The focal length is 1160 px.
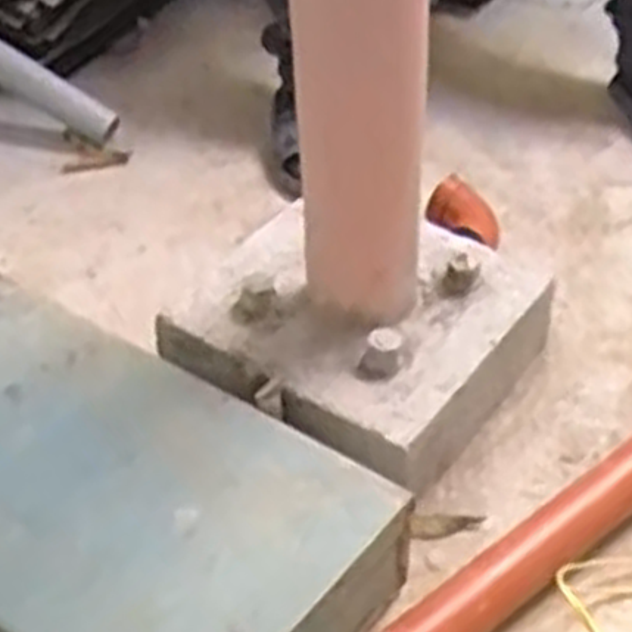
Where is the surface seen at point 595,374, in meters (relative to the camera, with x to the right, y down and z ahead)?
(0.302, 0.063, 1.242)

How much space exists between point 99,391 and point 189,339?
12.7 cm

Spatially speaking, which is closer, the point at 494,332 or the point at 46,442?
the point at 46,442

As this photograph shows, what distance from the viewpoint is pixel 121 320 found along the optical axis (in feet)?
4.305

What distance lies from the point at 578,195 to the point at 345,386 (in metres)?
0.543

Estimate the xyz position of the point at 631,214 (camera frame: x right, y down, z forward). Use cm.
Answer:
(39.0, -12.5, 144.2)

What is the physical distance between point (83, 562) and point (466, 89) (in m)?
1.015

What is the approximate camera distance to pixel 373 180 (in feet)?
3.566

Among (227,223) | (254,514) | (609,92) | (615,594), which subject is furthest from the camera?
(609,92)

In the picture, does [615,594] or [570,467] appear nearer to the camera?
[615,594]

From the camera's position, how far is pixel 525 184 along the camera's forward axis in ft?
4.919

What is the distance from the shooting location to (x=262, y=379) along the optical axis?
42.85 inches

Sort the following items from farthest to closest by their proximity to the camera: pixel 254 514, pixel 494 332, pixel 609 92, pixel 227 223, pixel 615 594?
pixel 609 92 > pixel 227 223 > pixel 494 332 > pixel 615 594 > pixel 254 514

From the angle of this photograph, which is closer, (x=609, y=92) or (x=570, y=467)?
(x=570, y=467)

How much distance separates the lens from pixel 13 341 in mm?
1092

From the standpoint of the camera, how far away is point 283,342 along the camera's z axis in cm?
113.3

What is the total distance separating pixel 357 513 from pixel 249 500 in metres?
0.089

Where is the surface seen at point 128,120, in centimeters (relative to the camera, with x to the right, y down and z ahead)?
(-25.8, -26.8, 165.5)

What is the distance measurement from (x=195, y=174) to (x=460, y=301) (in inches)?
19.16

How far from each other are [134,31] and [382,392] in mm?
906

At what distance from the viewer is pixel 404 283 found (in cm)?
114.5

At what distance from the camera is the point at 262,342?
113.9 centimetres

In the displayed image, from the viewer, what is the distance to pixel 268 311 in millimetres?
1154
